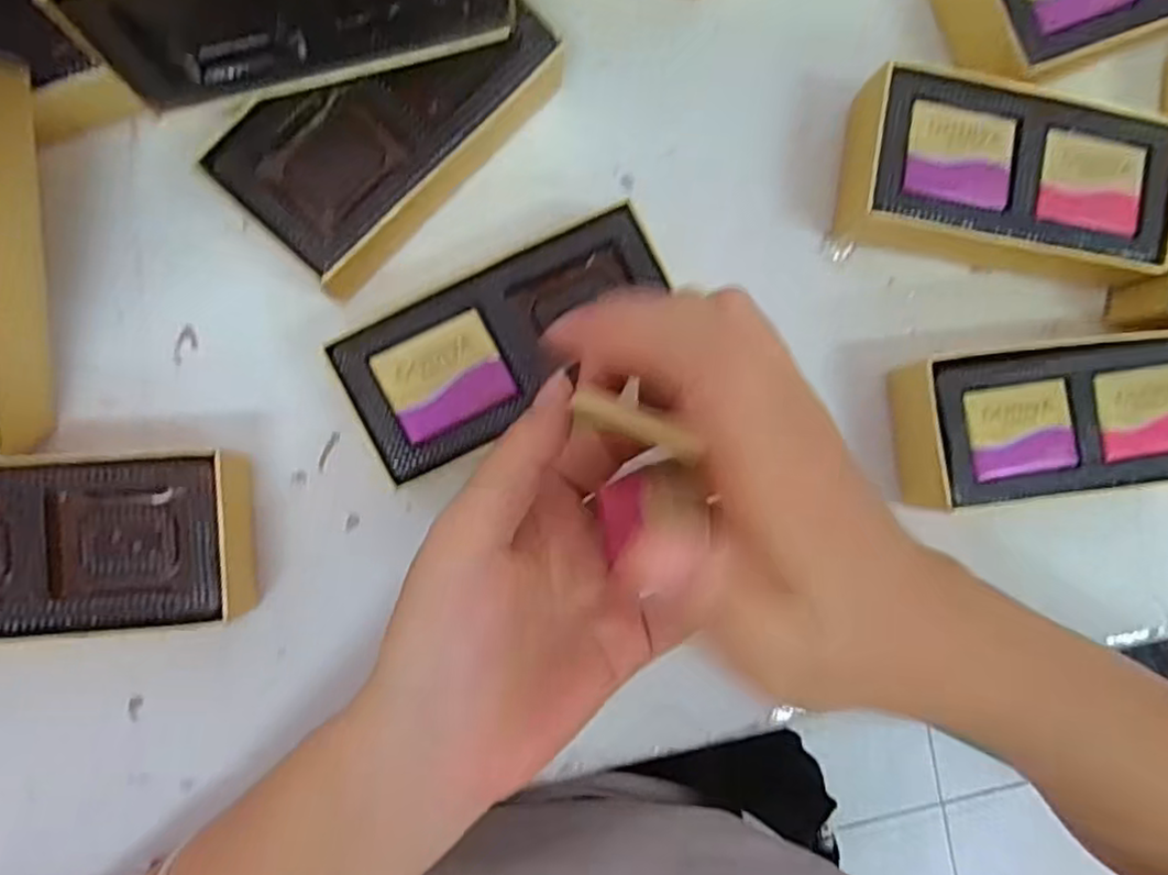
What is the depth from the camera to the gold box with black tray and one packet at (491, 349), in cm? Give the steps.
Edges: (359, 419), (663, 267)
True size across the line of sight ≈ 11.9 cm
Size in pixels = √((663 - 359)² + (419 - 267)²) = 340 px
Focal length ≈ 750 px
Depth = focal length × true size / size in pixels = 750 × 11.9 / 340 = 26.2 cm
